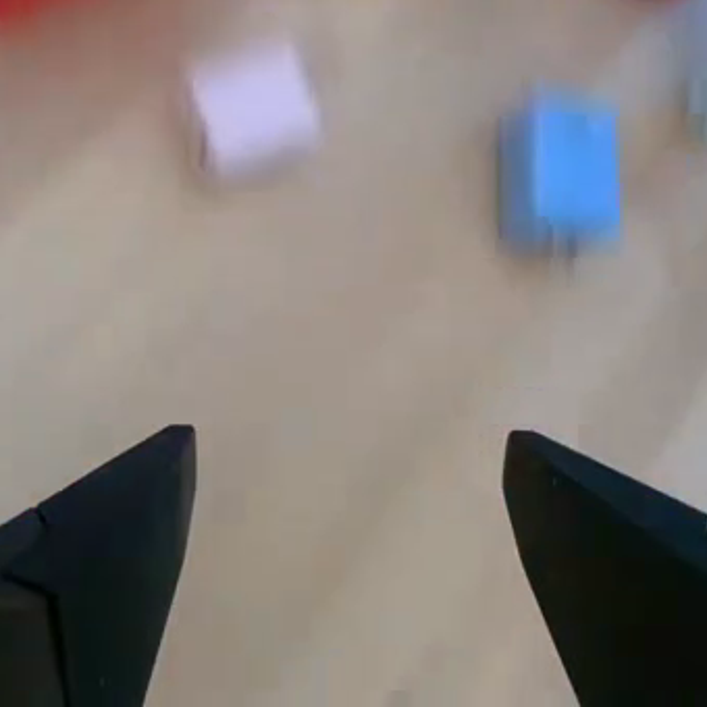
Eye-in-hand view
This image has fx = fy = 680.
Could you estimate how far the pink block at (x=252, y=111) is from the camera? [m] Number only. 0.244
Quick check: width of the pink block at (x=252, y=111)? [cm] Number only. 4.3
